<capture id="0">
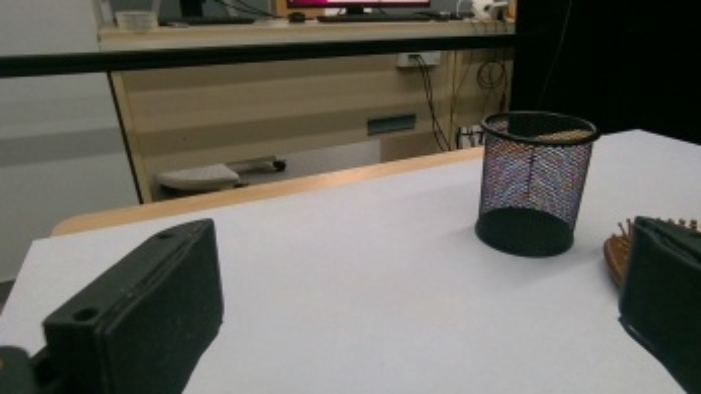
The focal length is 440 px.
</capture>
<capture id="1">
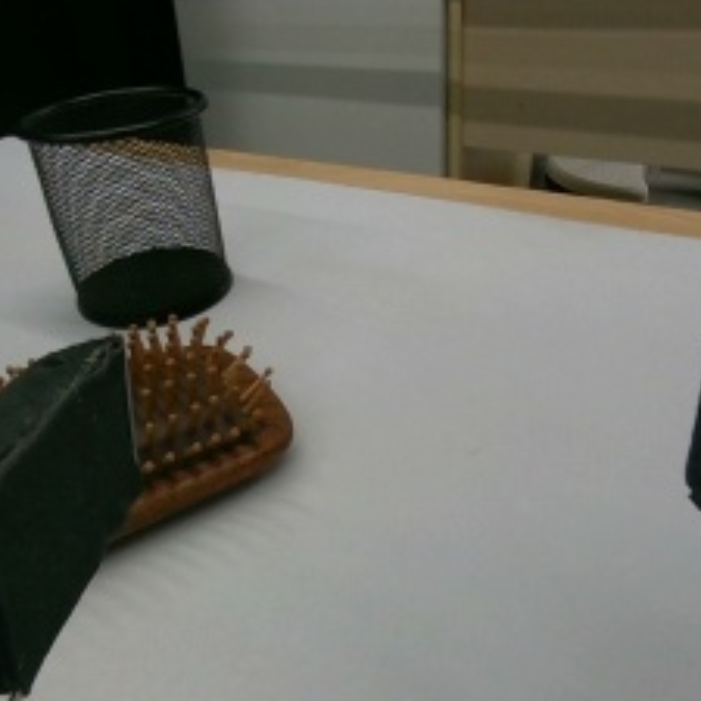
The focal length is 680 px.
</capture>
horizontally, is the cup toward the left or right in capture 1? left
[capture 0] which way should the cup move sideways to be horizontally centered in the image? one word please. left
